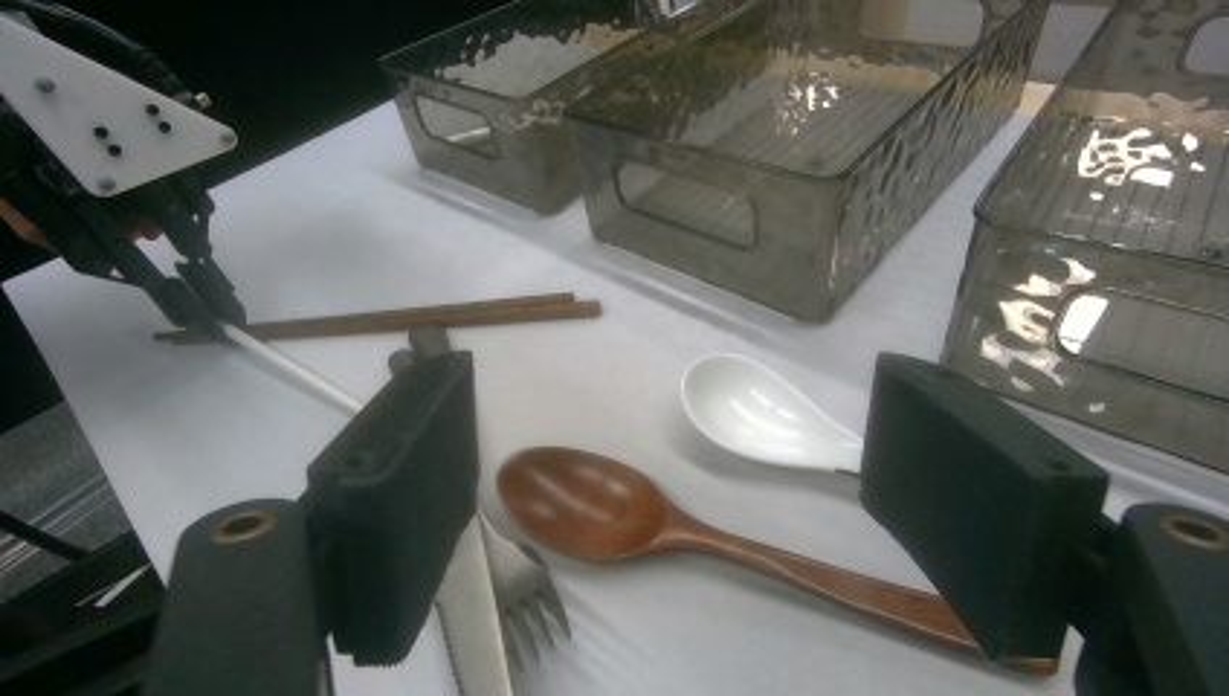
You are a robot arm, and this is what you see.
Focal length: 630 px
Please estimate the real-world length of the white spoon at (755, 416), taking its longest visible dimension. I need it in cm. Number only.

6.8

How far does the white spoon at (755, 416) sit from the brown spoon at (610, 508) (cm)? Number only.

6.9

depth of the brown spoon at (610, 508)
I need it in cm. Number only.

21.9

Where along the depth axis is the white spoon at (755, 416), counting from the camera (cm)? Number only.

24.5

